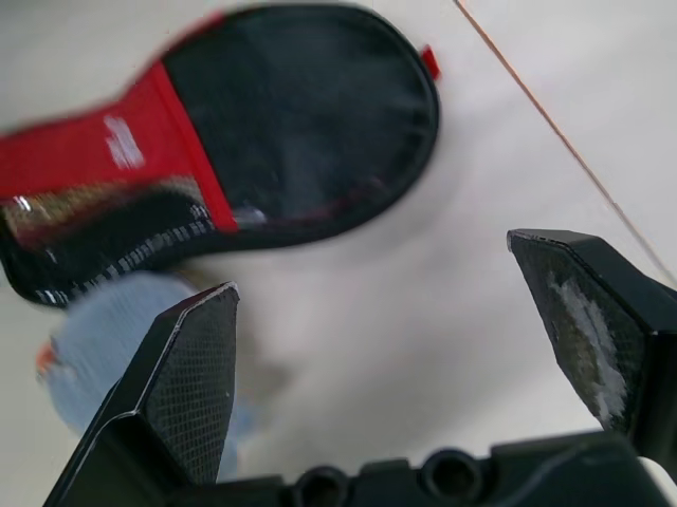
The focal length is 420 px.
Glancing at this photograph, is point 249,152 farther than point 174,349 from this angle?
Yes

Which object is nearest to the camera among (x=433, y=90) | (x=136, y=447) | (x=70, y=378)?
(x=136, y=447)

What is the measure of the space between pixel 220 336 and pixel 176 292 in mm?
137

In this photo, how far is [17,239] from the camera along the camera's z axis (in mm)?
217

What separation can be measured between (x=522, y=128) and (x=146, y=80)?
24.0 centimetres

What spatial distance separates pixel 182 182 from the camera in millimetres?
228

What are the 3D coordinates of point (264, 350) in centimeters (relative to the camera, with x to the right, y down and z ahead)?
(-3.5, 5.1, 21.8)

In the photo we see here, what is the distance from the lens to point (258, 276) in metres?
0.228

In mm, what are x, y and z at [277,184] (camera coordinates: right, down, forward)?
(-31, -39, 235)

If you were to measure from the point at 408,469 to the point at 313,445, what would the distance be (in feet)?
0.545

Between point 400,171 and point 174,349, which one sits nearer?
point 174,349

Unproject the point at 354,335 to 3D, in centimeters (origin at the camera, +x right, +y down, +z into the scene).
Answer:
(1.2, 4.5, 22.7)

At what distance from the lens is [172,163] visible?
23.0 centimetres

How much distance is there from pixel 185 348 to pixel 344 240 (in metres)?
0.173

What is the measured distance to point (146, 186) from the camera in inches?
8.97

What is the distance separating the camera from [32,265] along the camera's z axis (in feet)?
0.699

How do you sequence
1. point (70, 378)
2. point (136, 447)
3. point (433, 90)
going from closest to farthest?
point (136, 447), point (70, 378), point (433, 90)

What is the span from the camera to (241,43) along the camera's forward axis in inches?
10.12

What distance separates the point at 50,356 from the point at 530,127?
1.032 ft

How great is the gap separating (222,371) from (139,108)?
19.9 cm

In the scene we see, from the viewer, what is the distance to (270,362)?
216mm

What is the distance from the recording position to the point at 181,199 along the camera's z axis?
226mm

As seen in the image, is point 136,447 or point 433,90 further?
point 433,90
